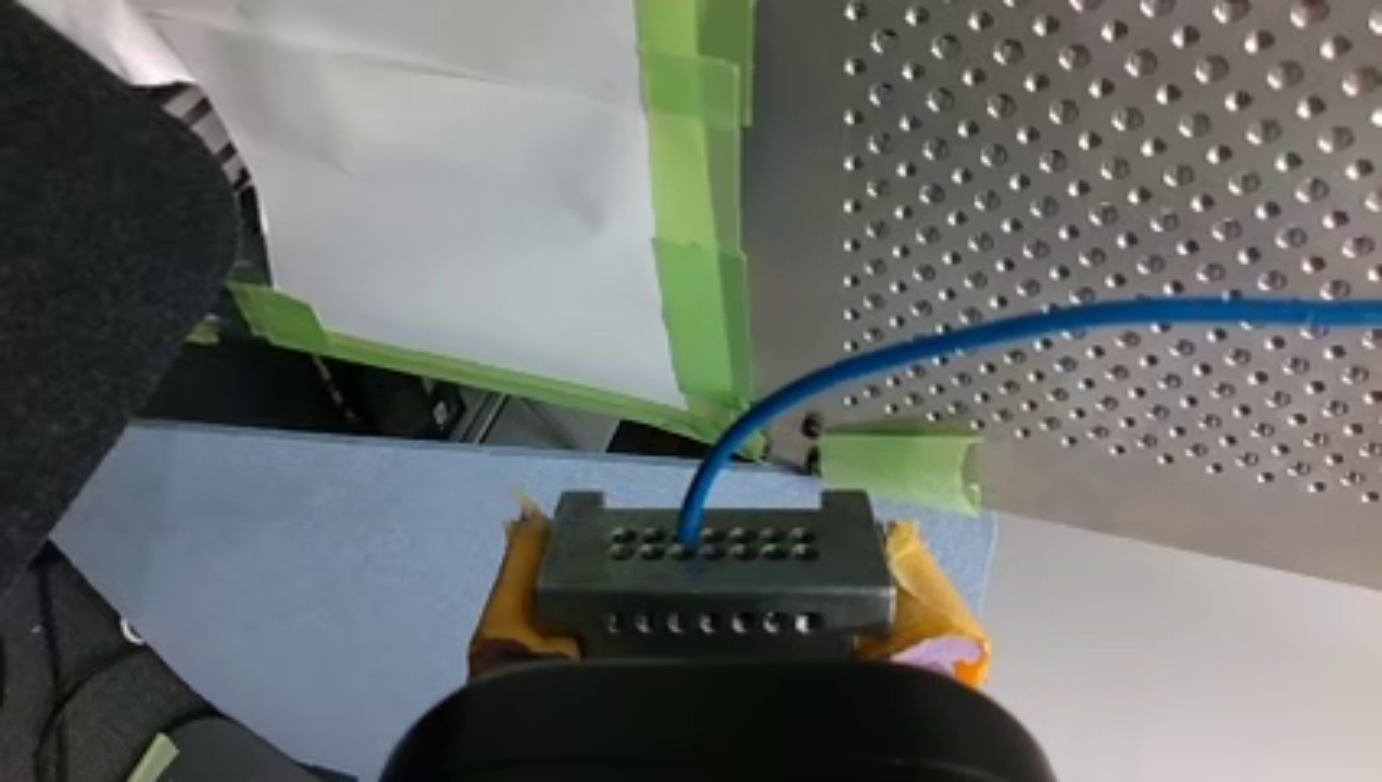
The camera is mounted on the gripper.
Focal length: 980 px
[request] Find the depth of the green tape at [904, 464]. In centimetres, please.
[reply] 48.1 cm
